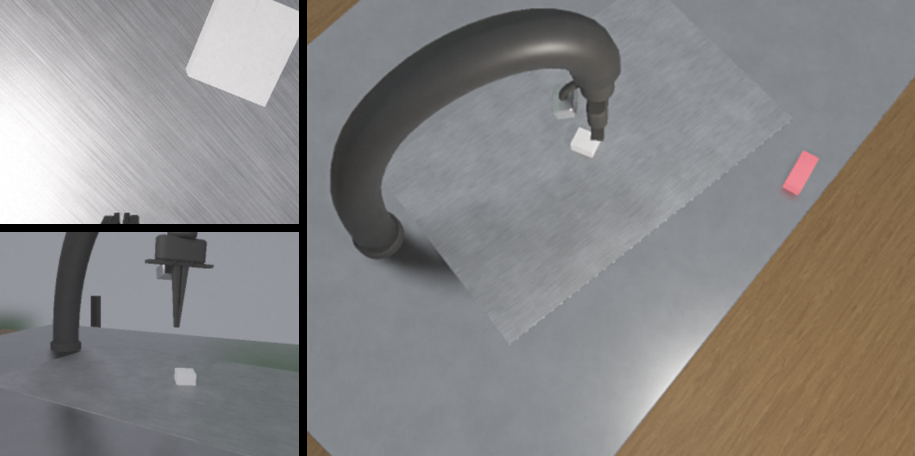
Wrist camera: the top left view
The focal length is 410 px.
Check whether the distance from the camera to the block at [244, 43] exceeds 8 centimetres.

Yes.

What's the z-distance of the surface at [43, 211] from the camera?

24 centimetres.

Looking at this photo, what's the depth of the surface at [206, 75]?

19 centimetres.

